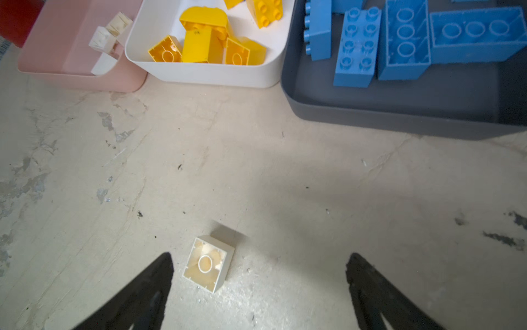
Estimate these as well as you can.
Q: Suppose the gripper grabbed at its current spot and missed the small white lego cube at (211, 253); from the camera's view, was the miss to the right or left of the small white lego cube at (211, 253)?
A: right
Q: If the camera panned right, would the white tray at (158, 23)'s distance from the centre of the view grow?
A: yes
